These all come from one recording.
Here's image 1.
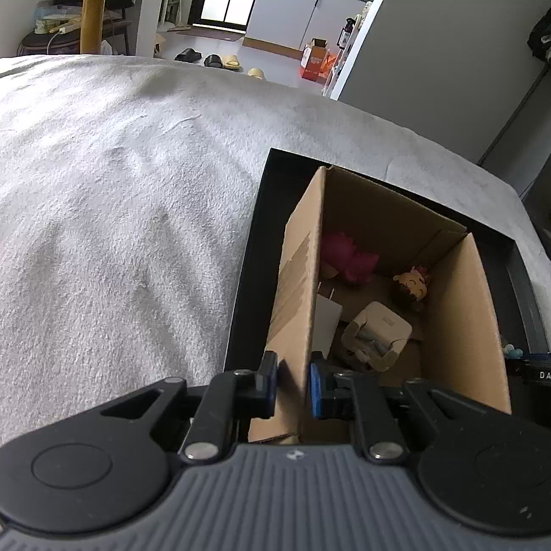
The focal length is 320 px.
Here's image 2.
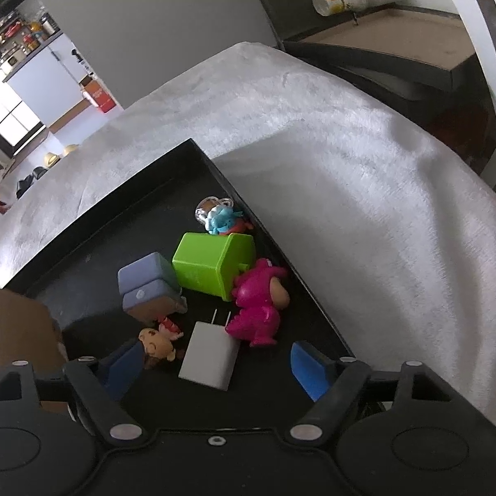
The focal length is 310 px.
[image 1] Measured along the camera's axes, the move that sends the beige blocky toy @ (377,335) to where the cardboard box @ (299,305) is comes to 2.2 in left, 1.0 in up and 2.0 in back.
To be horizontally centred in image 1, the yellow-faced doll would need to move left.
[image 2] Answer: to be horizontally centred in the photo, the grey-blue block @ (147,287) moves right.
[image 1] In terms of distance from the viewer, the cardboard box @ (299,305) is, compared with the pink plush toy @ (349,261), closer.
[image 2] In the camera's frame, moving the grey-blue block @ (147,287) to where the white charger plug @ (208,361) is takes 2.0 in right, 2.1 in down and 1.0 in back.
